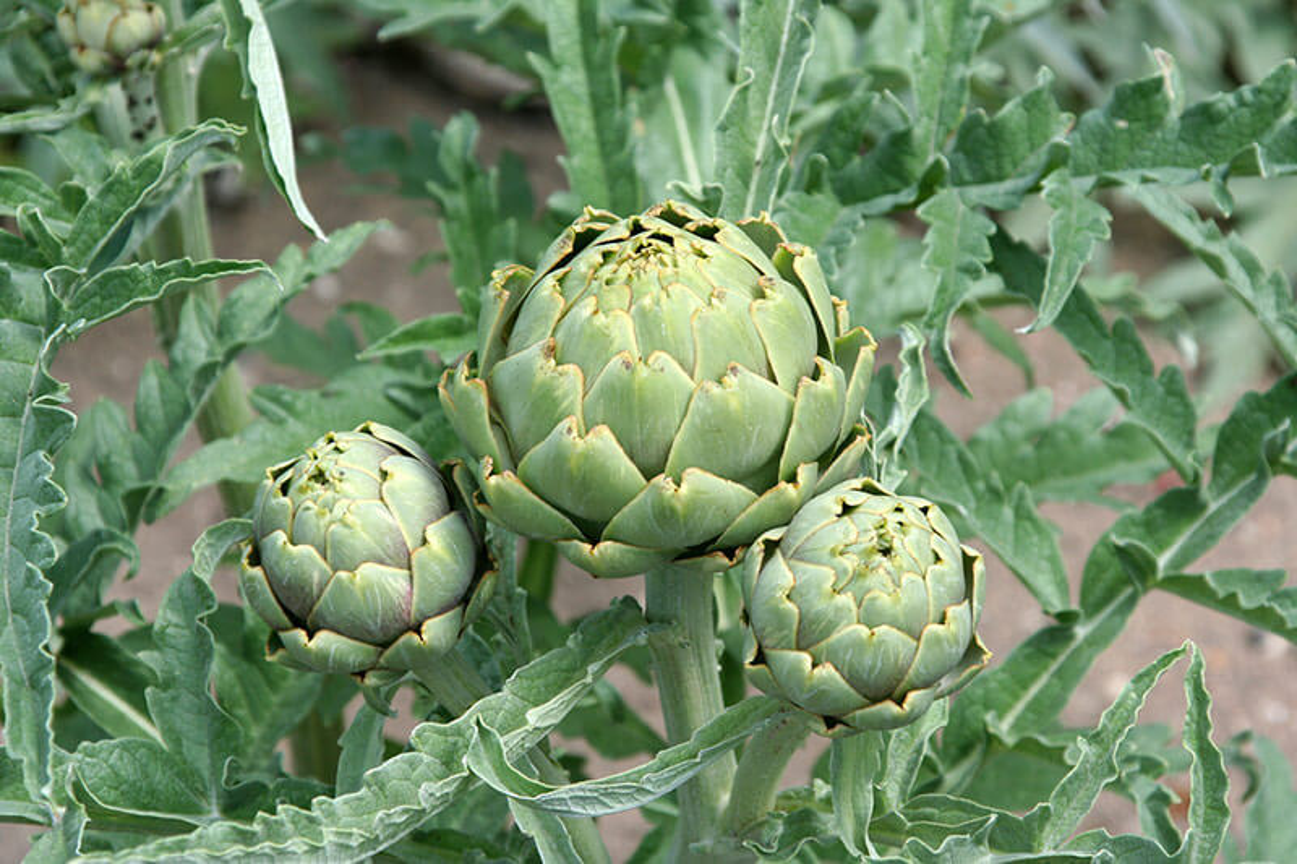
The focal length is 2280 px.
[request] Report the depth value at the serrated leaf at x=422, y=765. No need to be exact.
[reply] 57cm
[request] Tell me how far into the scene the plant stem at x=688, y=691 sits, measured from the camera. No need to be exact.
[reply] 64cm
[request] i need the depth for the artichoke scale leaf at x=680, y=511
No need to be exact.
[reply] 56cm
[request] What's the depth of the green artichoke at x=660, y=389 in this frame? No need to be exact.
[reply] 56cm
